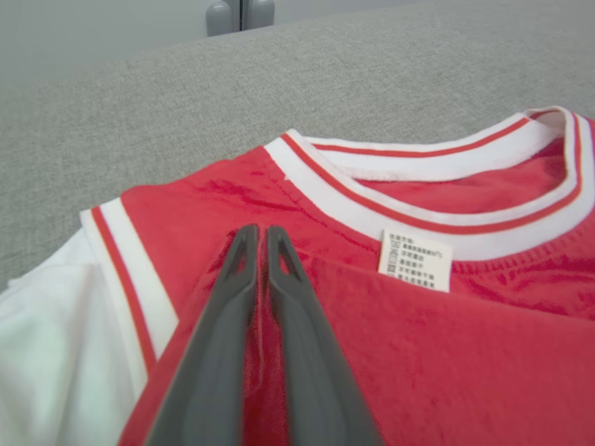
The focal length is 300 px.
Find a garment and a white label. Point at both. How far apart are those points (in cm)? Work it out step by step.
Garment: at (542, 296), depth ≈ 11.0 cm
White label: at (416, 259), depth ≈ 11.1 cm
Difference in the image plane ≈ 5.0 cm
Depth difference = 11.1 - 11.0 = 0.1 cm
Total distance = √(difference in the image plane² + depth difference²) = √(5.0² + 0.1²) = 5.0 cm
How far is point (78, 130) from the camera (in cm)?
15.1
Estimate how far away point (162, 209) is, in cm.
11.7
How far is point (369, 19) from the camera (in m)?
0.224
